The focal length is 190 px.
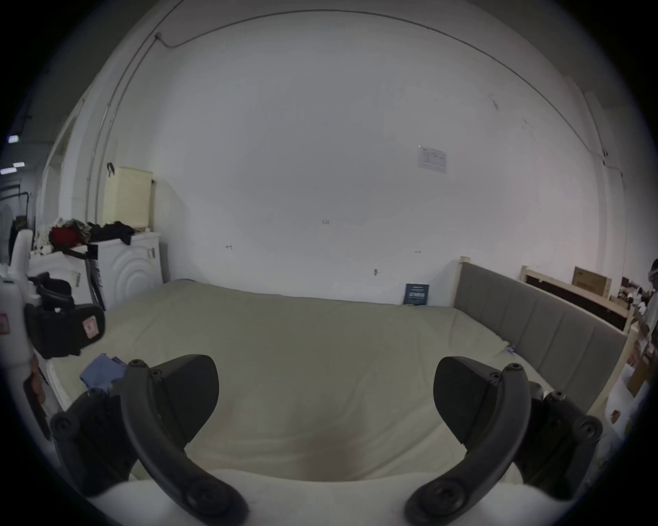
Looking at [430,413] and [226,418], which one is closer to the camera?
[226,418]

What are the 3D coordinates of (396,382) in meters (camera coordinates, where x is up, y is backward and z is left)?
(-0.367, -0.504, -0.207)

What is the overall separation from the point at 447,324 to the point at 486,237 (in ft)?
2.663

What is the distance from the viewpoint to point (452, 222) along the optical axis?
113.2cm

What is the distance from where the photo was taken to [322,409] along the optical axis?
40.3 cm

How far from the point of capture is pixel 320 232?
116.8cm

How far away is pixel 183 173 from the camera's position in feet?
3.604

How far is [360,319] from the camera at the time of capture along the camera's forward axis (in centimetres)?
93.0

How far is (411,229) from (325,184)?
0.609 metres

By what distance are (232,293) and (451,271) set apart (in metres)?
1.448

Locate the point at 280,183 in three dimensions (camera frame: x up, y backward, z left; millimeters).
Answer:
(494, -1117, 303)

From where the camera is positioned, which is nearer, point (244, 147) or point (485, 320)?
point (485, 320)

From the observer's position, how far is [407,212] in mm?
1133

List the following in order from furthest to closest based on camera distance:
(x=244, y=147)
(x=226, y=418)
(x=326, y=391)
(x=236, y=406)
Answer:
(x=244, y=147) > (x=326, y=391) > (x=236, y=406) > (x=226, y=418)

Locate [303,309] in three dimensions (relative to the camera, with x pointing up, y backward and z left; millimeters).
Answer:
(-239, -981, 132)

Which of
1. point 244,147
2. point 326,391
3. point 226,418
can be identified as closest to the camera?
point 226,418

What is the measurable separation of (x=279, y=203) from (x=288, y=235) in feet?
0.691

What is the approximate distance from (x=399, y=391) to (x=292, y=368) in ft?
1.096

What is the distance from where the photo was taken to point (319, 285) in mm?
1228

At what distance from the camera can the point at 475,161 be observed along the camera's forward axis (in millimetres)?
1036

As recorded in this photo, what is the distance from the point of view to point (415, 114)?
39.07 inches

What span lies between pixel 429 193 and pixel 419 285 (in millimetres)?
612

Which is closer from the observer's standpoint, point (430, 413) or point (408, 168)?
point (430, 413)
